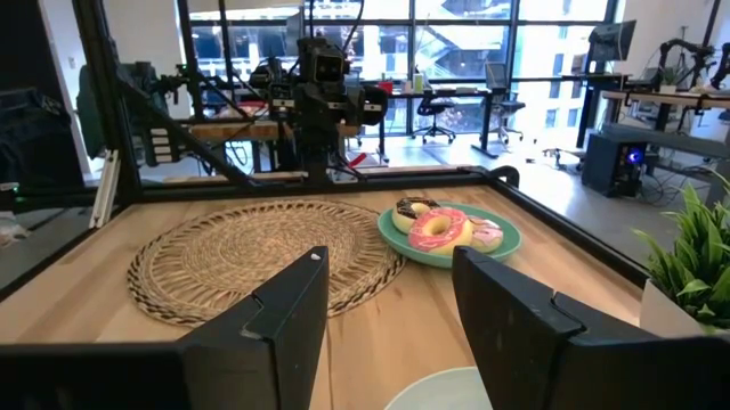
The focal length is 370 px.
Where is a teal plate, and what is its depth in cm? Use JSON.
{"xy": [396, 239], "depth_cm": 52.1}
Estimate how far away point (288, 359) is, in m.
0.066
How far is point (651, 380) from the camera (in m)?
0.043
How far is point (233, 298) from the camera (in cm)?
41.3
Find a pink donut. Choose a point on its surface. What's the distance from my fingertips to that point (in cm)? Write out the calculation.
Where the fingertips would meet: pixel (399, 267), depth ≈ 10.9 cm
Pink donut: pixel (441, 227), depth ≈ 49.7 cm
Forward = object depth − fingertip depth = 49.7 − 10.9 = 38.8 cm
Right of the fingertips ≈ 9.4 cm
Down from the fingertips ≈ 1.2 cm
Total distance = √(forward² + right² + down²) = √(38.8² + 9.4² + 1.2²) = 39.9 cm
